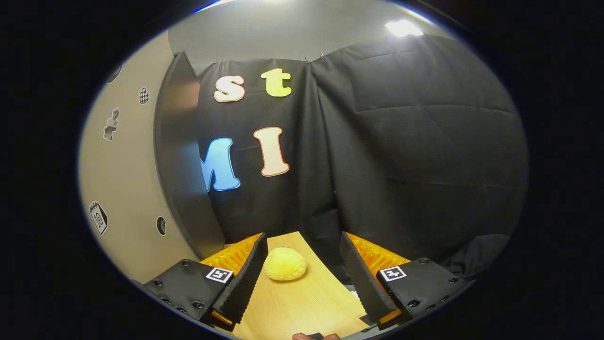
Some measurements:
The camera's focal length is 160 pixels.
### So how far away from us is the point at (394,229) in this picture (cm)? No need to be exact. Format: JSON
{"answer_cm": 56}

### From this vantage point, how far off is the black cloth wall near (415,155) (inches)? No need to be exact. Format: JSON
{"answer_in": 19}

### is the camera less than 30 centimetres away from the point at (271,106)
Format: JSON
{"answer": false}

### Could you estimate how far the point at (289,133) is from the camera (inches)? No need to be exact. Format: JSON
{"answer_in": 33}

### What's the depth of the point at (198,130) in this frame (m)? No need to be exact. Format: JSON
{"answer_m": 0.61}

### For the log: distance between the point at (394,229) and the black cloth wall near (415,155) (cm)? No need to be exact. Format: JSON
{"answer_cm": 38}

